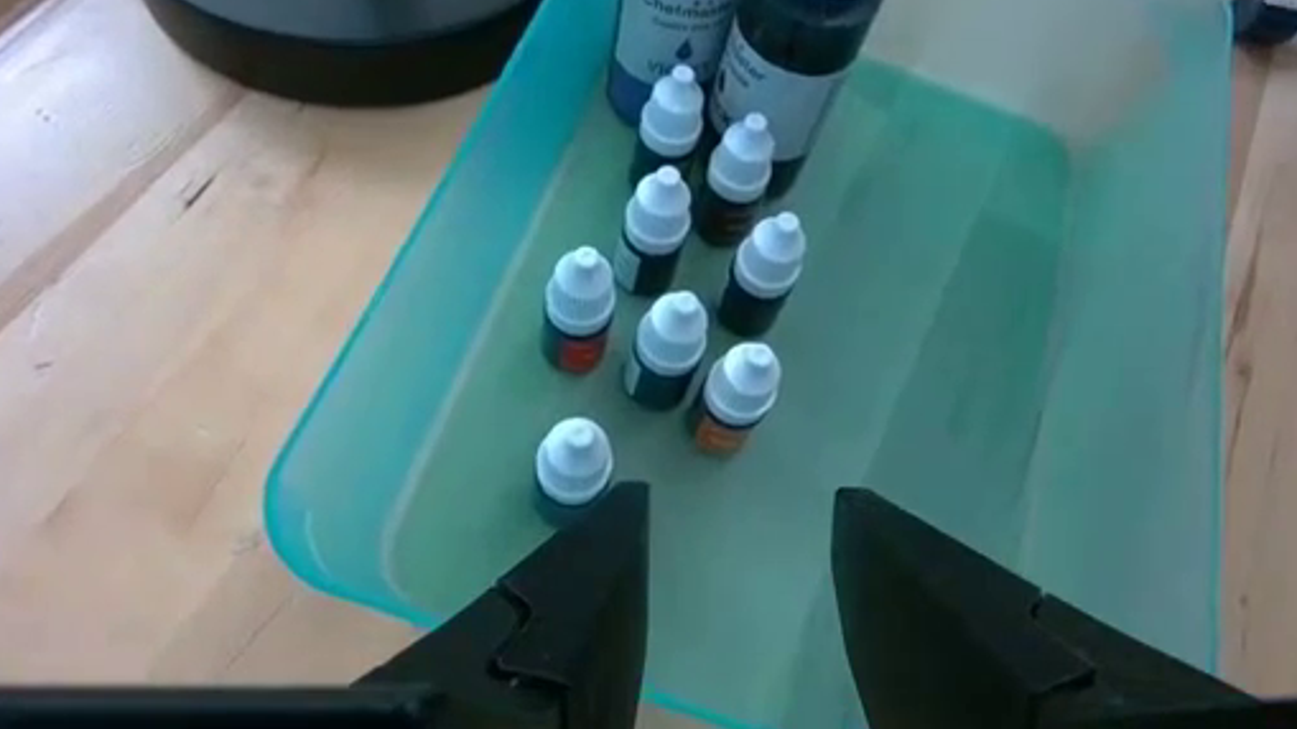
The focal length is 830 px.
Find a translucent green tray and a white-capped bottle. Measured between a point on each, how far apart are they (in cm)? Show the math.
Translucent green tray: pixel (995, 337), depth ≈ 26.8 cm
White-capped bottle: pixel (671, 330), depth ≈ 20.7 cm
Gap across the image ≈ 10.4 cm
Depth gap = 26.8 − 20.7 = 6.1 cm
Total distance = √(gap across the image² + depth gap²) = √(10.4² + 6.1²) = 12.1 cm
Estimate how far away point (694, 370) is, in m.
0.224
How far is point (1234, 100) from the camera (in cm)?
33.3
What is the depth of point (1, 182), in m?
0.234
